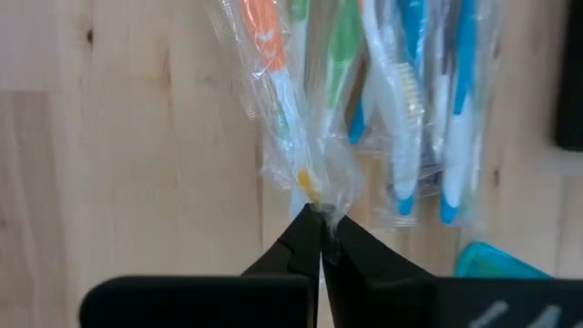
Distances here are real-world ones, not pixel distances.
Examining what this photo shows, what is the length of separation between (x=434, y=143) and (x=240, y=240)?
0.115 meters

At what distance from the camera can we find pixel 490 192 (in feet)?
0.599

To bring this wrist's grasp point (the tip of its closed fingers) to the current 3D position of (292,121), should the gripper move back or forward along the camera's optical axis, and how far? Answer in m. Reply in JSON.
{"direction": "forward", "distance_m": 0.038}

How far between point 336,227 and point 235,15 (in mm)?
112

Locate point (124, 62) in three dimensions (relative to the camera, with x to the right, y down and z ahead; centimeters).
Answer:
(-7.6, -4.7, 13.4)

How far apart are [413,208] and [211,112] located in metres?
0.123

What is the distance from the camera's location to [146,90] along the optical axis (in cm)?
13.7

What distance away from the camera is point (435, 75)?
0.149 metres

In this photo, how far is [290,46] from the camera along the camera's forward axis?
5.71 inches

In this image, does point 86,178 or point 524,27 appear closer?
point 86,178

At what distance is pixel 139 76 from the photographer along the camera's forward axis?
0.136 m

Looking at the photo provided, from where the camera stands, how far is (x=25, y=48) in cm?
12.6

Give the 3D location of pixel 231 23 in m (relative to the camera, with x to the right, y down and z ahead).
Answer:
(-0.029, -0.068, 0.141)

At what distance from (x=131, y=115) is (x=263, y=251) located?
0.307ft

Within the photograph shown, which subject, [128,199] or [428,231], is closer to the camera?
[128,199]

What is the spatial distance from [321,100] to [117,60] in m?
0.096

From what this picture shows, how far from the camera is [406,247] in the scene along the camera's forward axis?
175mm

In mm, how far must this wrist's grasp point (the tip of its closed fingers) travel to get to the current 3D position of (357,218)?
63

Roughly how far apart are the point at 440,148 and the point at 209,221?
127 millimetres

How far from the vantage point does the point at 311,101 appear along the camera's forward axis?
0.149 metres

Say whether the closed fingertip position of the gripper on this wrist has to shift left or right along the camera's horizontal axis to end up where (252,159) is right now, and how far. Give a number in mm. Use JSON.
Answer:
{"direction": "left", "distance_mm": 30}

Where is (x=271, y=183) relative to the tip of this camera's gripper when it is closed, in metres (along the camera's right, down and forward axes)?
(-0.021, -0.009, 0.045)

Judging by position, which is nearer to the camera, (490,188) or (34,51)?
(34,51)

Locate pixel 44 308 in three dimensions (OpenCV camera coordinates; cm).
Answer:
(-11.8, 6.8, 14.0)

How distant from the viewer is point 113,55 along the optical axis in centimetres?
13.3
